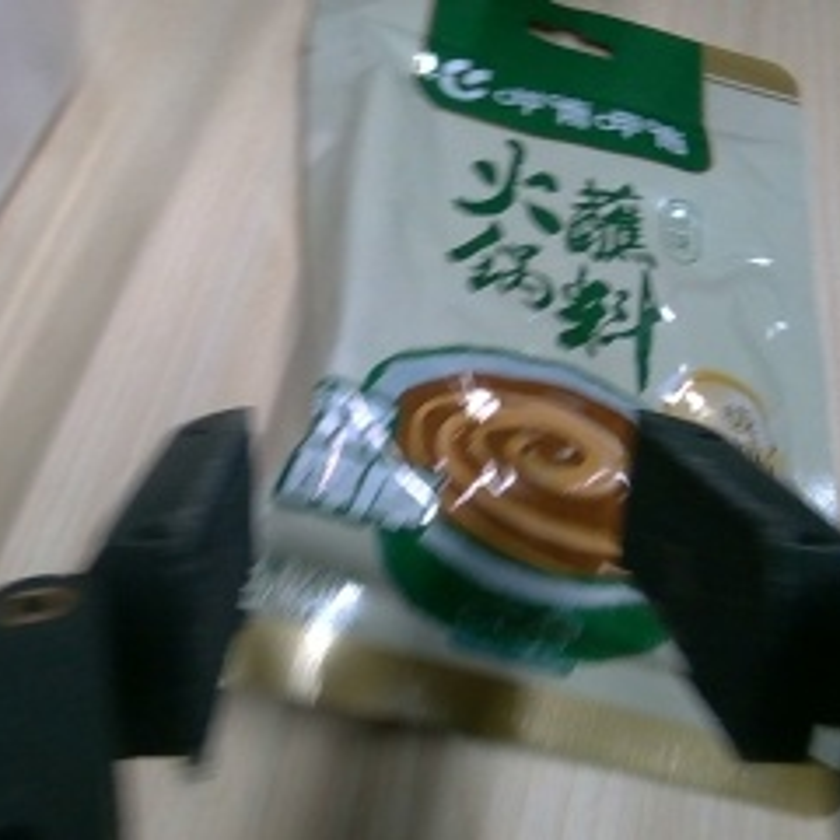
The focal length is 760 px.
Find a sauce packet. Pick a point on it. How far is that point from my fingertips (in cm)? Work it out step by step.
Where the fingertips would meet: at (439, 470), depth ≈ 11.4 cm
Sauce packet: at (558, 264), depth ≈ 16.2 cm
Forward = object depth - fingertip depth = 16.2 - 11.4 = 4.8 cm
Right of the fingertips ≈ 2.9 cm
Down from the fingertips ≈ -4.1 cm
Total distance = √(forward² + right² + down²) = √(4.8² + 2.9² + (-4.1)²) = 6.9 cm
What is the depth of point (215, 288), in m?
0.156
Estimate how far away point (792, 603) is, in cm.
7.1
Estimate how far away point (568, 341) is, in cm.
15.1
